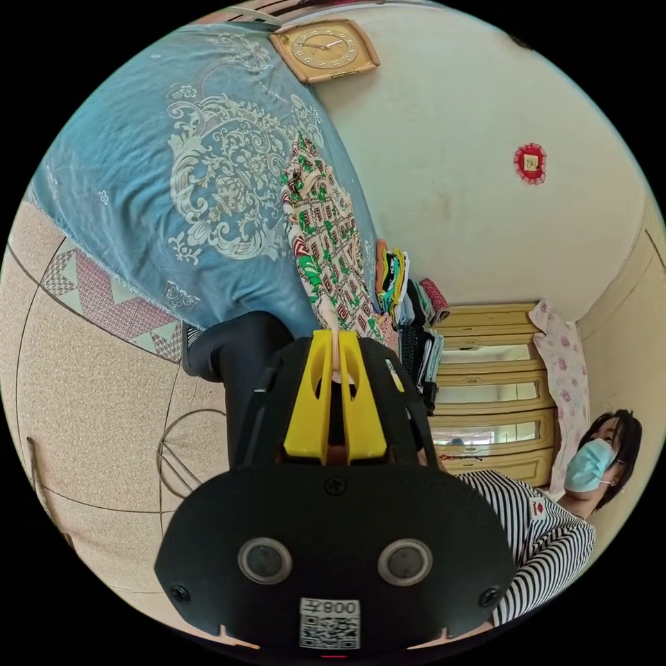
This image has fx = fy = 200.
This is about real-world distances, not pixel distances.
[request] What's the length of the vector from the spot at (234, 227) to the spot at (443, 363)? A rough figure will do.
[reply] Estimated: 2.00 m.
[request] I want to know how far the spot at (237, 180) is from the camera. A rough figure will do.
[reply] About 0.25 m.
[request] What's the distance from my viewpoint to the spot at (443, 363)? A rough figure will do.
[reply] Roughly 1.76 m.
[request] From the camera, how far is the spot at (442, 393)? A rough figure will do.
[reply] 1.65 m.
